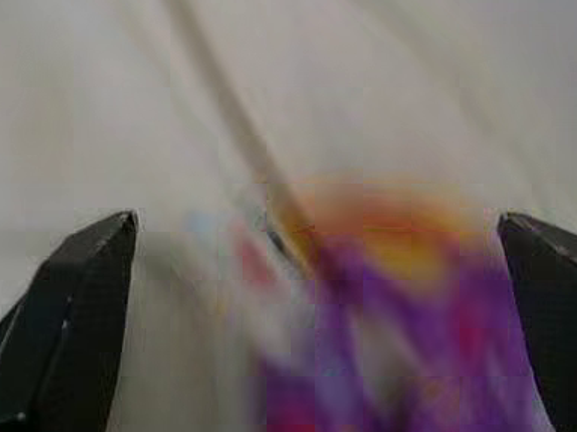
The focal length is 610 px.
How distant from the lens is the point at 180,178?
0.130 meters

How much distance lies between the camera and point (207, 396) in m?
0.116

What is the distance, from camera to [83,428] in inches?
3.22

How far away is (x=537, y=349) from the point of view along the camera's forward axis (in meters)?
0.102

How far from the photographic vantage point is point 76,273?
0.084 m

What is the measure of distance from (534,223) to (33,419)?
8.4 cm

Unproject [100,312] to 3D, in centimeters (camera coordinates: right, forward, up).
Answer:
(-2.8, 9.0, -1.4)

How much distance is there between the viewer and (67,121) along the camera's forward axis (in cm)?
12.6

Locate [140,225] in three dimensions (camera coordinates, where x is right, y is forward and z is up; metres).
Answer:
(-0.030, 0.124, -0.002)

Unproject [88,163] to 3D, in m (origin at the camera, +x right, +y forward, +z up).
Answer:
(-0.042, 0.125, 0.011)

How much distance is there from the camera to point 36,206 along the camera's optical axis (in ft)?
0.388

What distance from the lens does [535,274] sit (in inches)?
3.99

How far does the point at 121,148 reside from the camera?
128 mm
